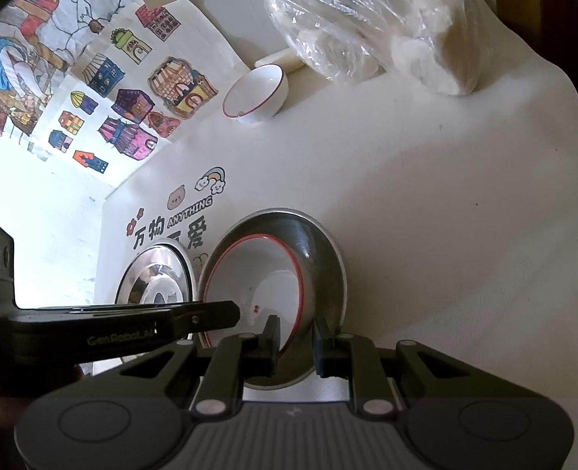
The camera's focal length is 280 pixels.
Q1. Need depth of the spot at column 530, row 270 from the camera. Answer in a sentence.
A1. It's 5.5in away.

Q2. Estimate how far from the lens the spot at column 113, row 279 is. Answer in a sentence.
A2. It's 16.7in away.

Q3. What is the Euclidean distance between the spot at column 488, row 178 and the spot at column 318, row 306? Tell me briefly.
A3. Looks like 6.4in.

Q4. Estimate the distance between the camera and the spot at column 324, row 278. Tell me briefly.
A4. Looks like 6.2in.

